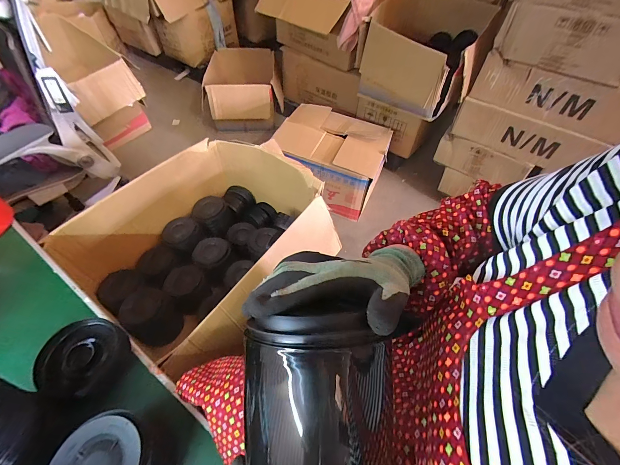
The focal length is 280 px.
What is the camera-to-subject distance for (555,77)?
43.37 inches

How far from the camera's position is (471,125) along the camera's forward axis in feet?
4.504

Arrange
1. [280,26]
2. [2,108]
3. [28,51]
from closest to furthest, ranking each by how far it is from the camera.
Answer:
[28,51]
[2,108]
[280,26]

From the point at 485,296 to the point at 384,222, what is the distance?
1.598 metres

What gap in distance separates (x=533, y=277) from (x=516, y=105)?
4.446 ft

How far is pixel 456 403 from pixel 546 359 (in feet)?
0.258

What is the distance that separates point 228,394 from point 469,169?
1.640 meters

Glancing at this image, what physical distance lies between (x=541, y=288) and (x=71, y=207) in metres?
1.957

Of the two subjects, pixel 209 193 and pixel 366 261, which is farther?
pixel 209 193

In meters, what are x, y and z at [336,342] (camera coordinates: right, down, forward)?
(0.019, 0.077, 0.197)

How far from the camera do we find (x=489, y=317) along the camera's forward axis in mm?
251

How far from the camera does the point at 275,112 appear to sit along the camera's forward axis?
87.27 inches

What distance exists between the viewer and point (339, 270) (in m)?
0.263

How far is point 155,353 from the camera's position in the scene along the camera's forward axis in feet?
2.820

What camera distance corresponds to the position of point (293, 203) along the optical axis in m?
1.066

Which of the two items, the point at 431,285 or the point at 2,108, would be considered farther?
the point at 2,108

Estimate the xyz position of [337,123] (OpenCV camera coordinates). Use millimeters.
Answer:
(160, -636, 1651)

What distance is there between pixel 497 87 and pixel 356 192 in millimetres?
763

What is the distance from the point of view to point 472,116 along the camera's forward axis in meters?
1.352

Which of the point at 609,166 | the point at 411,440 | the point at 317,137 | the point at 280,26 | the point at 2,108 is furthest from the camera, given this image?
the point at 280,26

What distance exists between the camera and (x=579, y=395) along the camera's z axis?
18.8 cm

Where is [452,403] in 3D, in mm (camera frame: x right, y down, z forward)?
(123, 147, 243)

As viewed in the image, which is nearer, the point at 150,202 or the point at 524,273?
the point at 524,273
